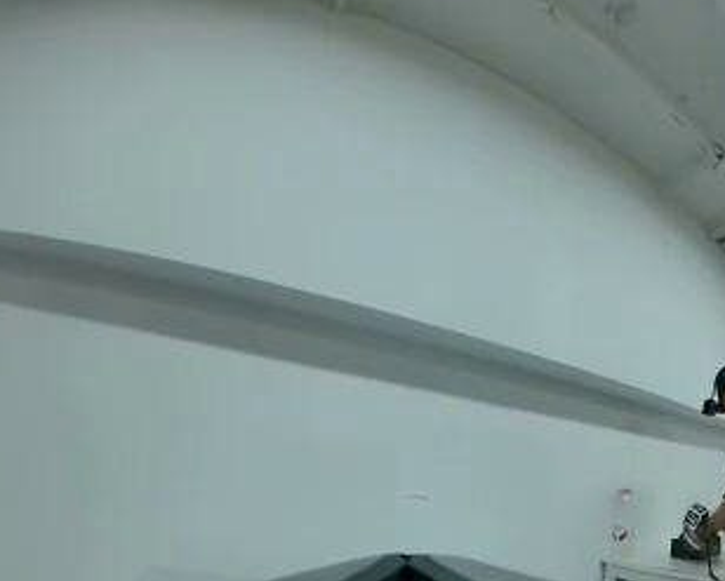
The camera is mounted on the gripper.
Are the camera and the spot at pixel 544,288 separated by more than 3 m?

no

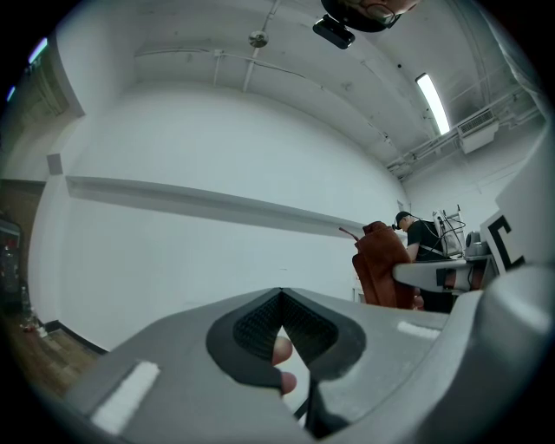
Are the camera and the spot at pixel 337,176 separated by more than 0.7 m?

yes

